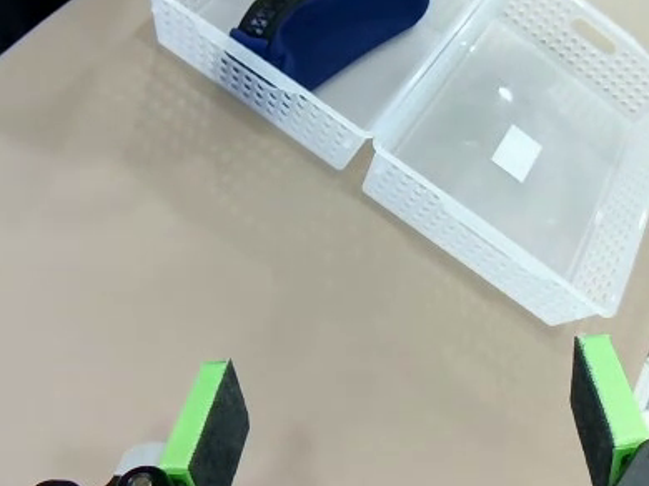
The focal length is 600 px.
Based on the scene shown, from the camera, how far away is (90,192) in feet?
1.387

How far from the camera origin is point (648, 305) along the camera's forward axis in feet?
1.634

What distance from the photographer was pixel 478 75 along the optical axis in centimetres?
54.4

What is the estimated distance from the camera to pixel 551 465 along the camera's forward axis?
1.394 ft

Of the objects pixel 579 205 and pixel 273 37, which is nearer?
pixel 273 37

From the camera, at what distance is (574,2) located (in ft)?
1.692

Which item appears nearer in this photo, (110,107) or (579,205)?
(110,107)

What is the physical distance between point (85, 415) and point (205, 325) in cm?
10.4

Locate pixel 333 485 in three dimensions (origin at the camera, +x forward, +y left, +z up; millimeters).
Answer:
(389, -5, -165)

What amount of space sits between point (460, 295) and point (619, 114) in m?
0.292

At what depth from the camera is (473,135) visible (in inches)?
20.34

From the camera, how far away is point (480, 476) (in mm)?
411

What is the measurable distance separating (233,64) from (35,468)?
0.318 metres

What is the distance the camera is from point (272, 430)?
39.5cm

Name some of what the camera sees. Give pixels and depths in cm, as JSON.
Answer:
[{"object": "pouch", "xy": [346, 10], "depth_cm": 46.4}]

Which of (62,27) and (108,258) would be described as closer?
(108,258)

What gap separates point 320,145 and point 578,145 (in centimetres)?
26.4

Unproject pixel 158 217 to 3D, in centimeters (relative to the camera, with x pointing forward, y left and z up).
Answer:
(42.9, 12.1, 1.8)
